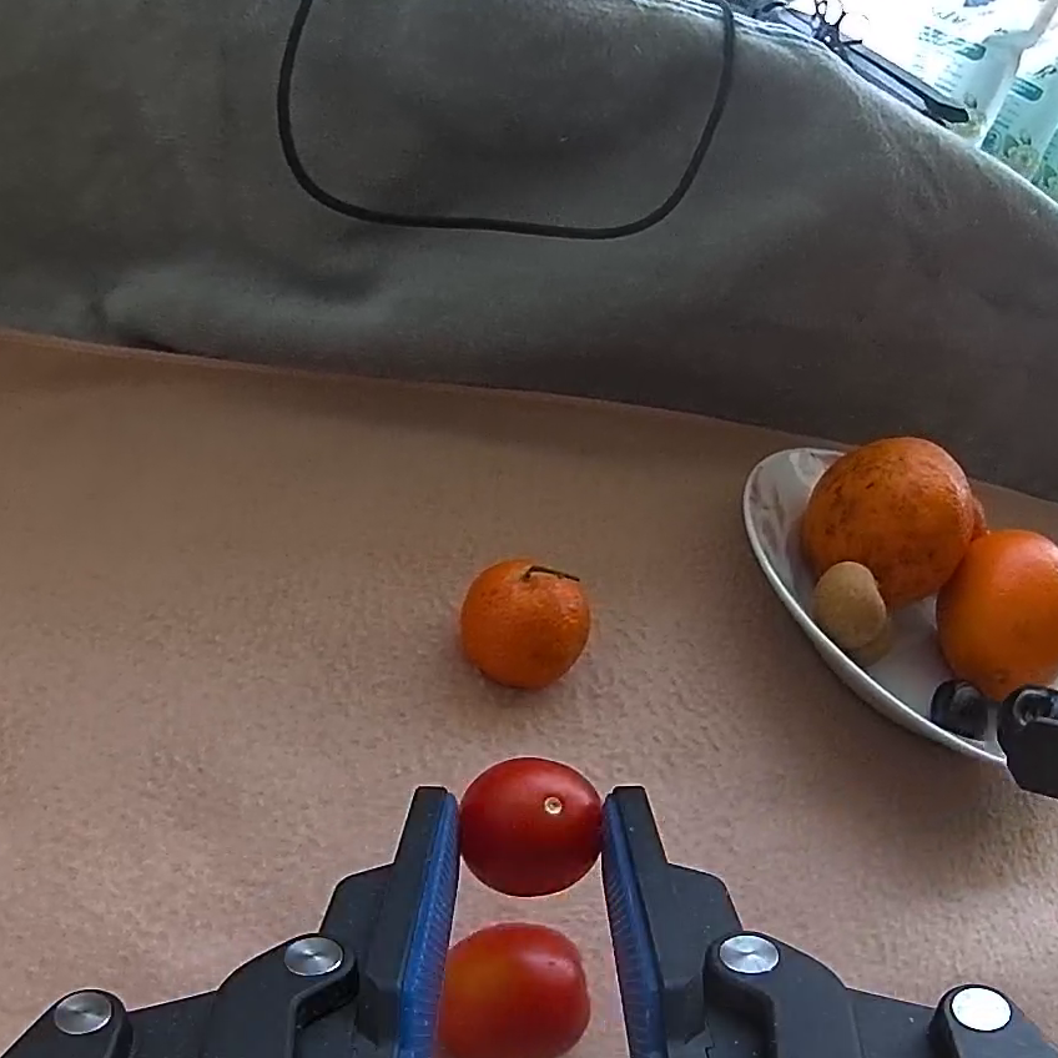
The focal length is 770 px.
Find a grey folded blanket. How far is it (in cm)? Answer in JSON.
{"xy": [419, 159], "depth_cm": 23.7}
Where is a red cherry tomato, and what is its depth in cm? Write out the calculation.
Pixel: (529, 826)
Opposite edges: (530, 757), (530, 897)
Apparent size = 897 - 757 = 140 px
Real size: about 2.3 cm
Depth = focal length * real size / apparent size = 770 * 2.3 / 140 = 12.6 cm
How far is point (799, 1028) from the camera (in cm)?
6.6
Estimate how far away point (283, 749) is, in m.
0.185
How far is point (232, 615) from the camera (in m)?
0.209
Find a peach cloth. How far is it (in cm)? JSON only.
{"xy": [45, 595], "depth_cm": 19.1}
